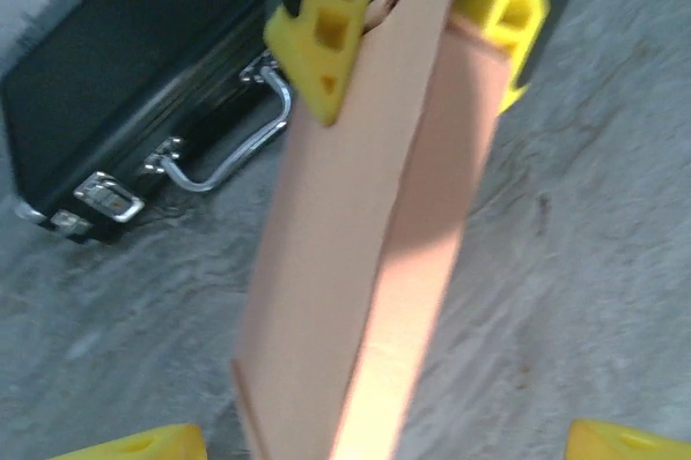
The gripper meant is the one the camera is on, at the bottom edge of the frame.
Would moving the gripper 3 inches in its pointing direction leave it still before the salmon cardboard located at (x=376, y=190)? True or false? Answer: False.
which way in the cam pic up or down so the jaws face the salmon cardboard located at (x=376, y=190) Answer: Up.
